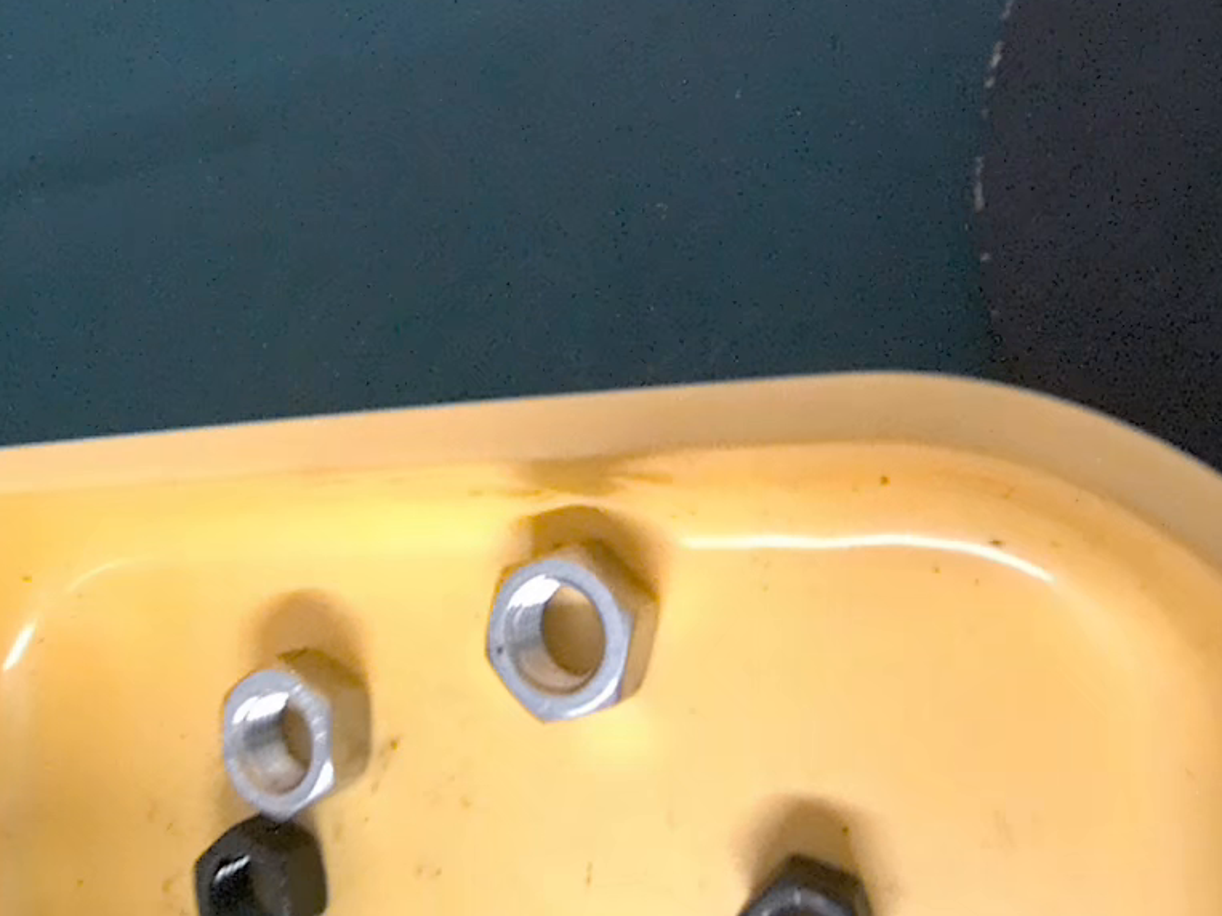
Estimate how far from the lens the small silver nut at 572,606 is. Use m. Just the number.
0.165
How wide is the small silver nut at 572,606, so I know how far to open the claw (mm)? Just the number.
25
